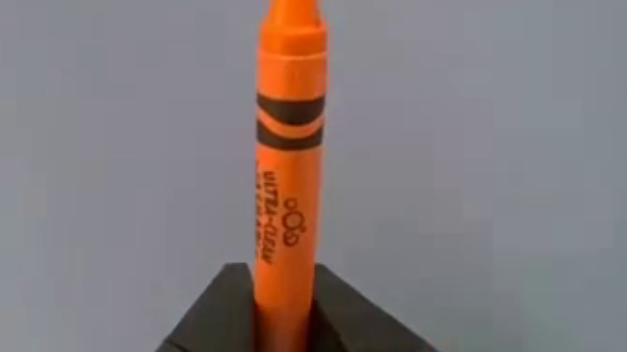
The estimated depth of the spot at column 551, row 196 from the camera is 22cm.
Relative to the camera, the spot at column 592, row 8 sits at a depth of 22cm.
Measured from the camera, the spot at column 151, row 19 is 24cm away.
